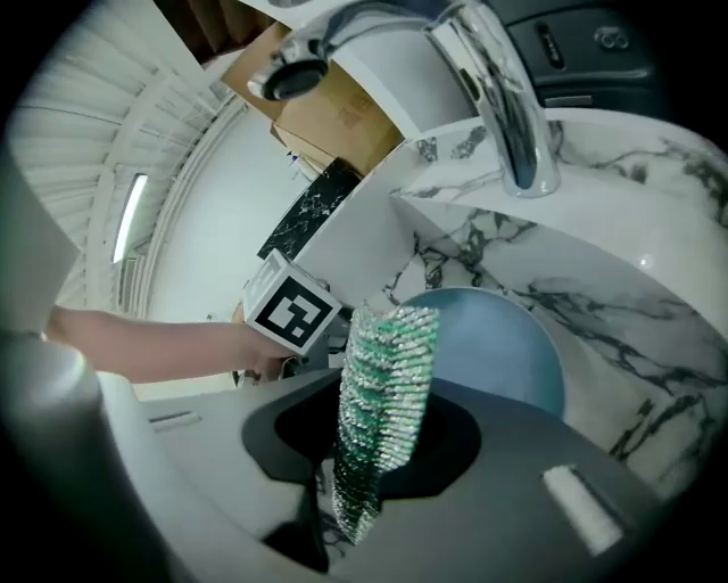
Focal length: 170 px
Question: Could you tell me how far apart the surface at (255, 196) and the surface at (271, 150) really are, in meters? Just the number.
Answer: 0.690

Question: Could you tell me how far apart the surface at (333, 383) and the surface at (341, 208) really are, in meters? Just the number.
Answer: 0.232

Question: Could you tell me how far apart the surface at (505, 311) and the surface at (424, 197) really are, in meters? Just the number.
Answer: 0.156

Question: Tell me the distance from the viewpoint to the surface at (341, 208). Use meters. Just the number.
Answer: 0.245

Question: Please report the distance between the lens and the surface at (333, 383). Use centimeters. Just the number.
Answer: 8.5

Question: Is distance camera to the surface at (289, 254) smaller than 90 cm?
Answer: Yes.

